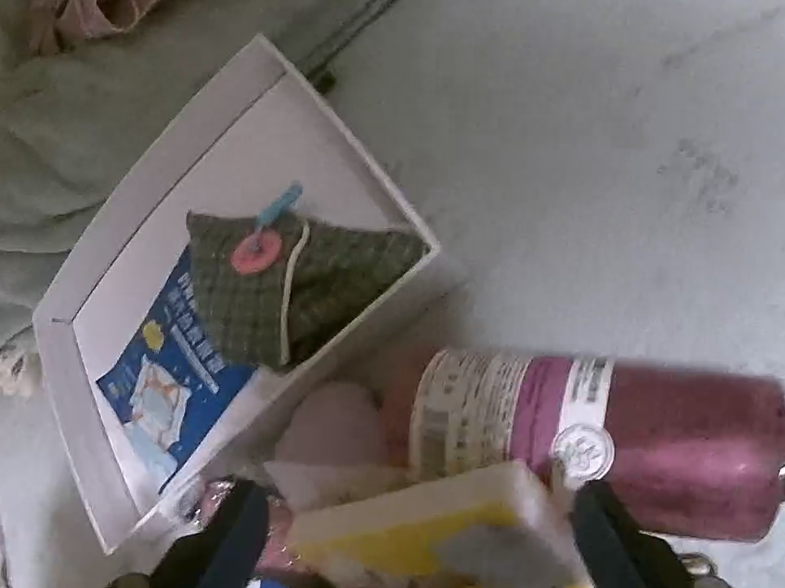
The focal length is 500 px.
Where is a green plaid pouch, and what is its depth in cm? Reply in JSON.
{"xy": [310, 279], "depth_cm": 20.2}
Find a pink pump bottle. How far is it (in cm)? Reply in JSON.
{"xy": [626, 442], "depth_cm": 13.2}
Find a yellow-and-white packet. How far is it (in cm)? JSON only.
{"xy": [448, 539], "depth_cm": 13.8}
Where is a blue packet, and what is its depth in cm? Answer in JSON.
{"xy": [163, 385], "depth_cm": 27.9}
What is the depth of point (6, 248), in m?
0.291
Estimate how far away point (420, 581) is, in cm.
15.5
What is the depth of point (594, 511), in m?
0.095
